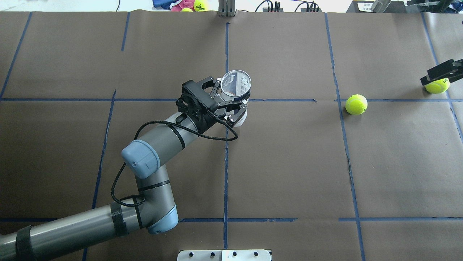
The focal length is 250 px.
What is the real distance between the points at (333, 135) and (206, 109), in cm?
52.9
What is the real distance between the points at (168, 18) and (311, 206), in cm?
88.3
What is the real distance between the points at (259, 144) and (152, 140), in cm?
41.6
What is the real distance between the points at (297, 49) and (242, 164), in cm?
50.1
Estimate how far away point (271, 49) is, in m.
0.978
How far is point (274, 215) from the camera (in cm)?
76.1
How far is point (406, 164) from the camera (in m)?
0.820
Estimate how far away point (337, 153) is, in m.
0.828
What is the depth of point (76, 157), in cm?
82.1
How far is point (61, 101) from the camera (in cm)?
89.0
